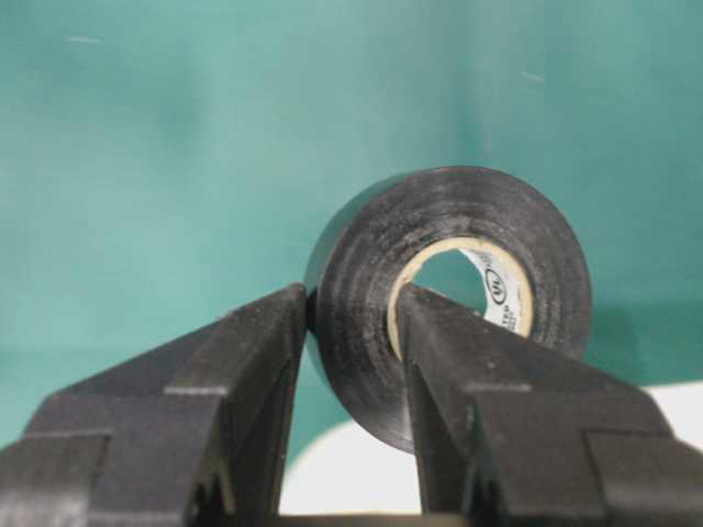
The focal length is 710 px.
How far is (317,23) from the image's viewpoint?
28.4 cm

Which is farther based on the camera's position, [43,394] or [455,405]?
[43,394]

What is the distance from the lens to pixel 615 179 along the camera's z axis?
11.66 inches

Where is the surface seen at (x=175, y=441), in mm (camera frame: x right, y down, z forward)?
(-19, 19, 79)

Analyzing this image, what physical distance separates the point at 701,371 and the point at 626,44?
0.146m

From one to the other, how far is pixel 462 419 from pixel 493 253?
0.234 ft

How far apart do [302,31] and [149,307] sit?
0.410 feet

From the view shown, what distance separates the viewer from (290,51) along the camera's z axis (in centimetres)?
27.8

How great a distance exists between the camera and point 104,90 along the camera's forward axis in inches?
10.04

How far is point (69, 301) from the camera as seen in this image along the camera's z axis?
23.4 cm

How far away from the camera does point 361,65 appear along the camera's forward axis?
28.4 centimetres

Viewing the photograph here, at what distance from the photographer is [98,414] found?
3.23 inches

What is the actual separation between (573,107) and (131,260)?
19.1 centimetres

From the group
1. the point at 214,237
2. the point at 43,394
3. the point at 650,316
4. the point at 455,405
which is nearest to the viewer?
the point at 455,405

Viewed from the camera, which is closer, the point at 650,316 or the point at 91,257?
the point at 91,257

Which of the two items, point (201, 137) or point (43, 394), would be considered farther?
point (201, 137)

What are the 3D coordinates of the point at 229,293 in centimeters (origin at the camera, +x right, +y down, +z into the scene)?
(-4.1, 0.7, 24.7)

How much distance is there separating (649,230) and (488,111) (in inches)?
3.24

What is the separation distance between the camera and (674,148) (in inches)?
12.13

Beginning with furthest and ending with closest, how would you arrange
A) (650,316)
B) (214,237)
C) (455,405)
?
(650,316) > (214,237) > (455,405)

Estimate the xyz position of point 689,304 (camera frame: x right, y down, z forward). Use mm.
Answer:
(138, 12, 287)

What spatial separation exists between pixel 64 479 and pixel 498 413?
4.9cm

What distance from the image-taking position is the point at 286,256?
25.5 cm
